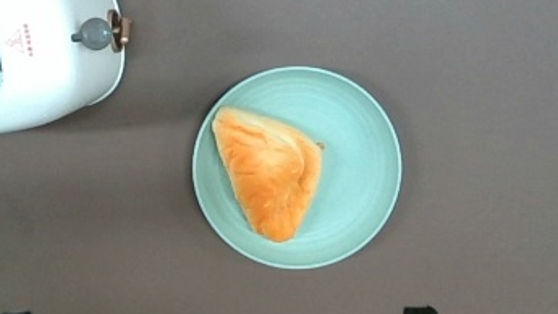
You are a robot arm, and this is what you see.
**Question:** How wide is the pale green plate from the gripper's point of view?
a. 19.9 cm b. 97.6 cm c. 57.5 cm d. 33.8 cm
**Answer:** a

